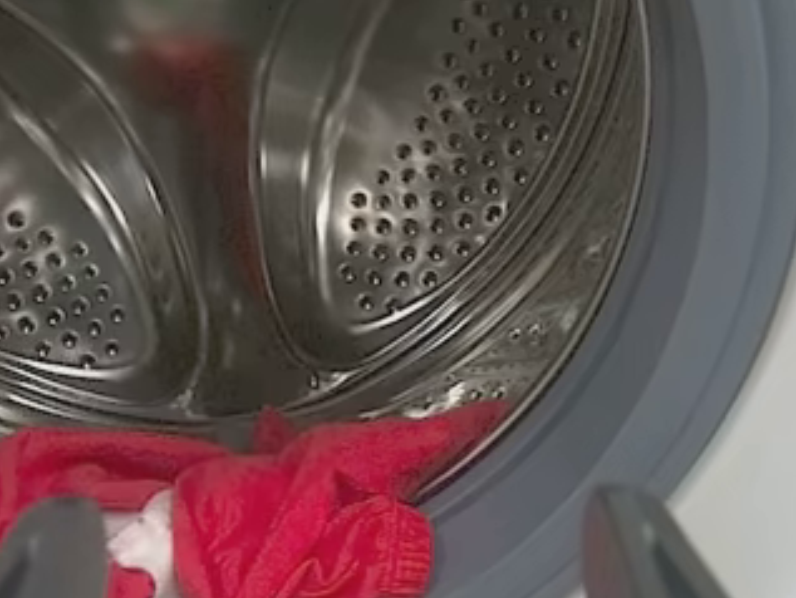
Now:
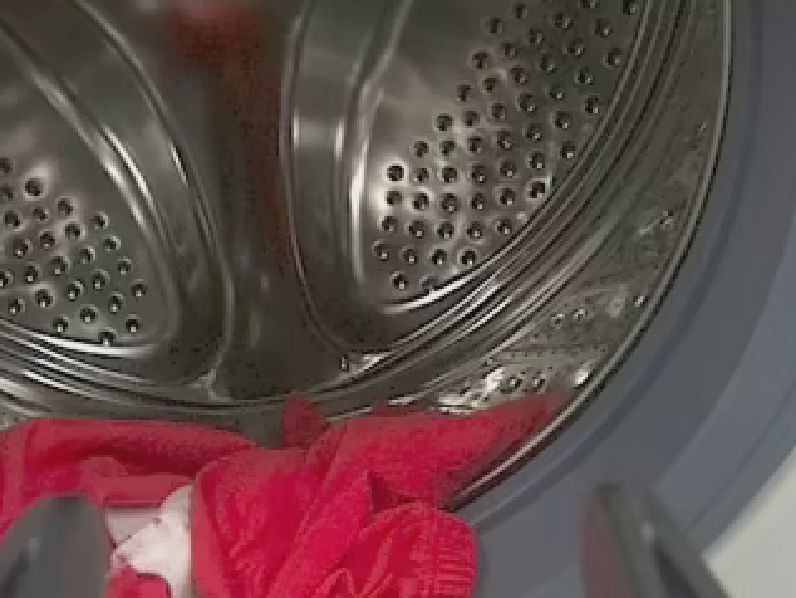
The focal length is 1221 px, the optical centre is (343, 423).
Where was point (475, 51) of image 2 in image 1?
[431, 84]
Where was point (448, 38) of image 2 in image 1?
[405, 73]
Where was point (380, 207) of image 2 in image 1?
[344, 232]
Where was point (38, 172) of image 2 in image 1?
[19, 204]
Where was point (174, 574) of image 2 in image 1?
[157, 568]
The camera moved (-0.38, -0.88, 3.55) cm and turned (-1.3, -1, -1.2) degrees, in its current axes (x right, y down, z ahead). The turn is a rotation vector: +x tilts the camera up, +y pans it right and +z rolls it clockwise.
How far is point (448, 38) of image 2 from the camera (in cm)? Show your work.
In image 1: (405, 73)
Lens distortion: small
Corrected for the turn = (405, 73) rotated by (1.3, 1, 1.2) degrees = (435, 44)
Disparity in x = 435 - 448 = -13 px
Pixels from centre = 435 - 343 = 92 px
Depth = (focal length * move right - pixels from centre * move ahead) / disparity = (1221 * (-0.38) - 92 * 3.55) / (-13) = (-463.98 - 326.6) / (-13) = -790.58 / (-13) = 60.8 cm
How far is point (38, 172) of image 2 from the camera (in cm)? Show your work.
In image 1: (19, 204)
Lens distortion: small
Corrected for the turn = (19, 204) rotated by (1.3, 1, 1.2) degrees = (45, 170)
Disparity in x = 45 - 38 = 7 px, too small to triangulate
Depth ~ 64.4 cm
